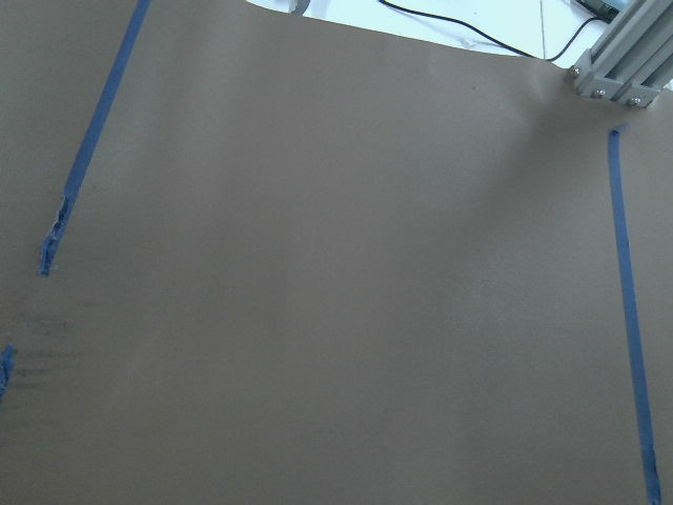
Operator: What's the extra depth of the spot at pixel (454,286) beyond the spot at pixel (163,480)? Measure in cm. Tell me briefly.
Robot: Roughly 6.8 centimetres.
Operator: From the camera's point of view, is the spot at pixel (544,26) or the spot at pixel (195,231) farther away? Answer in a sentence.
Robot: I'd go with the spot at pixel (544,26).
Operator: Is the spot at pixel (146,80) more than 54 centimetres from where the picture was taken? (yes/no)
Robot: No.
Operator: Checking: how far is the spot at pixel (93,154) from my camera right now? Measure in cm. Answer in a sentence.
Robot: It's 33.8 centimetres away.
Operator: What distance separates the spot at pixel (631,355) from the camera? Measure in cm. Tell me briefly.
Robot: Close to 33.8 centimetres.
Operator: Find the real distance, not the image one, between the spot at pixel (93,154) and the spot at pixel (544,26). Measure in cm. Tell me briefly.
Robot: Approximately 53.8 centimetres.
